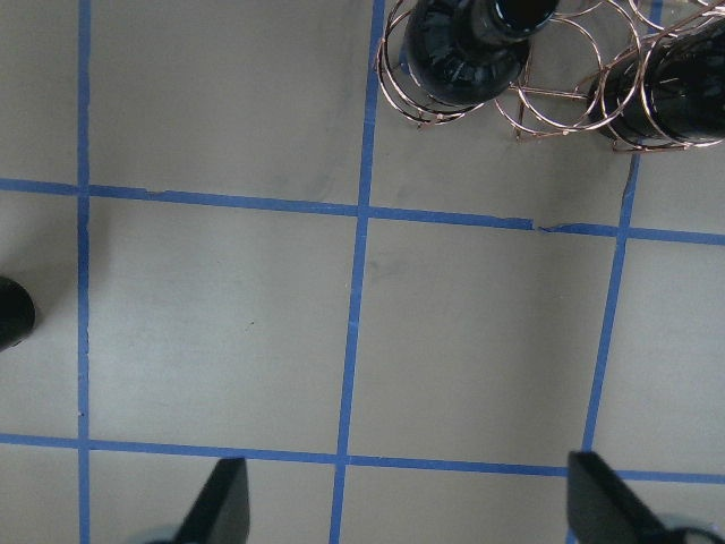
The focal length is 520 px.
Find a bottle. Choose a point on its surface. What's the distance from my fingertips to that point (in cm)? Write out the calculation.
Where the fingertips would meet: pixel (404, 465), depth ~ 16.0 cm
Bottle: pixel (467, 45), depth ~ 25.9 cm
Forward = object depth - fingertip depth = 25.9 - 16.0 = 9.9 cm
Right of the fingertips ~ 3.8 cm
Down from the fingertips ~ -17.1 cm
Distance = sqrt(forward**2 + right**2 + down**2) = sqrt(9.9**2 + 3.8**2 + (-17.1)**2) = 20.1 cm
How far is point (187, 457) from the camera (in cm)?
49.9
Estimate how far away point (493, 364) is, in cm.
49.2
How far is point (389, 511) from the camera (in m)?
0.515
